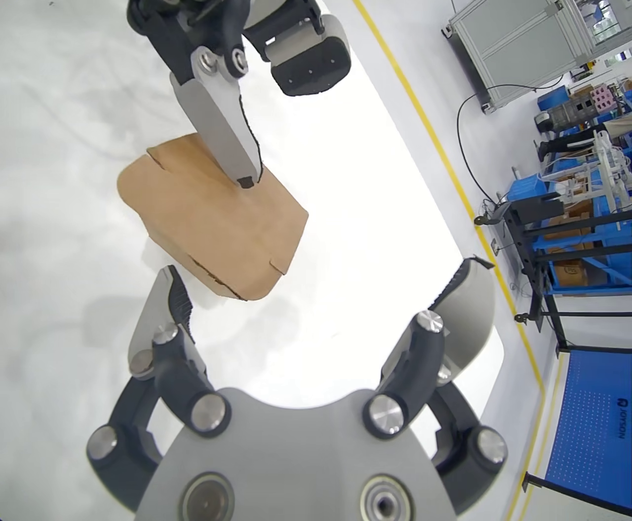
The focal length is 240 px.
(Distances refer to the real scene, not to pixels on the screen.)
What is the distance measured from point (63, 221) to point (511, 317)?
9.017 feet

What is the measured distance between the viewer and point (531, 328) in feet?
7.174

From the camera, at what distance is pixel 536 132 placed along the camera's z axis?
357.2 cm

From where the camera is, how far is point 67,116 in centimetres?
18.1

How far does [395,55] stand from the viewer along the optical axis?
164.0 centimetres

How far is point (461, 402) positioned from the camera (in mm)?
78

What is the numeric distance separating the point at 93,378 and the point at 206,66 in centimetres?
22.3

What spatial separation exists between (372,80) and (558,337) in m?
3.570

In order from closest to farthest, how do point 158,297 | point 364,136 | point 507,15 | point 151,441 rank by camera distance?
point 151,441, point 158,297, point 364,136, point 507,15

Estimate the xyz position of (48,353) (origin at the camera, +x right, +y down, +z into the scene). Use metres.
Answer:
(-0.184, 0.073, 0.162)

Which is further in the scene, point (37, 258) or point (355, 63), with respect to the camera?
point (355, 63)

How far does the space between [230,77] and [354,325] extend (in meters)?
0.275

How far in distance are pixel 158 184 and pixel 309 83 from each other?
0.144 metres

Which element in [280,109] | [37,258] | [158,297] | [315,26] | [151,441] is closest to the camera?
[151,441]

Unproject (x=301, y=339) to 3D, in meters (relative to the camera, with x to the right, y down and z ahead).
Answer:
(-0.003, 0.095, 0.260)

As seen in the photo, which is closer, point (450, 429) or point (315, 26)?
point (450, 429)

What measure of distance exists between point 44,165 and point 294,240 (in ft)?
0.665

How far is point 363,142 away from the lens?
0.338 metres

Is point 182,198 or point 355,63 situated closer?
point 182,198

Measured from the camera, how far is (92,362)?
17.4 cm

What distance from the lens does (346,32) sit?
140.9cm

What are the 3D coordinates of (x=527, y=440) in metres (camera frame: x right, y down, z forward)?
(2.003, 1.673, 1.889)

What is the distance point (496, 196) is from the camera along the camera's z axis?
7.062 feet
